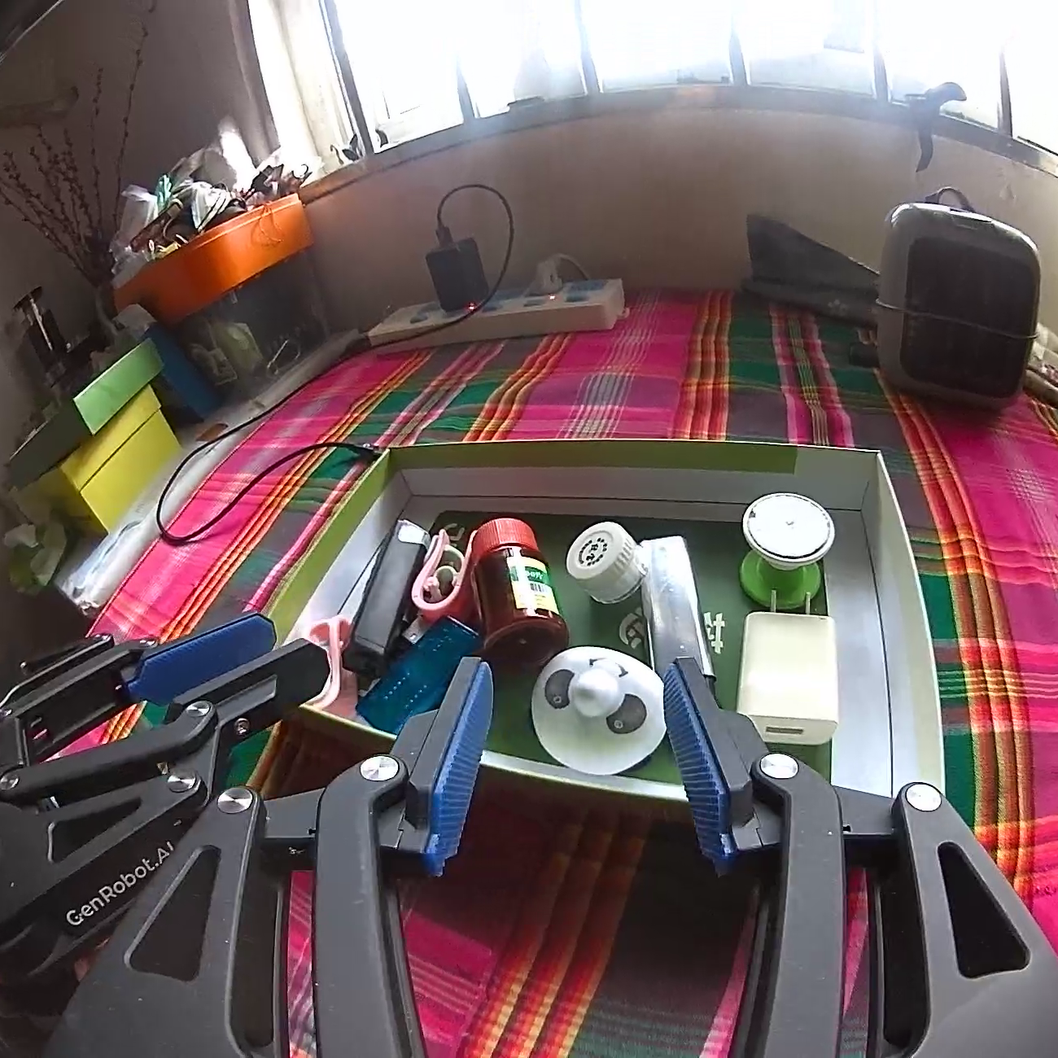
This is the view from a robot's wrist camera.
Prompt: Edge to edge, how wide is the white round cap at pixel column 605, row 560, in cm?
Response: 3.1cm

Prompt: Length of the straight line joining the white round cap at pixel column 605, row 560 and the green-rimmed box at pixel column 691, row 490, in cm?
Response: 6.3cm

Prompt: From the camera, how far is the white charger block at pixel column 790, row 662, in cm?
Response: 14.6cm

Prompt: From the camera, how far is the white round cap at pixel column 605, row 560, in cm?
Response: 18.3cm

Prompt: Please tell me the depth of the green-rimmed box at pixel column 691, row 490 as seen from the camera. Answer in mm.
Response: 221mm

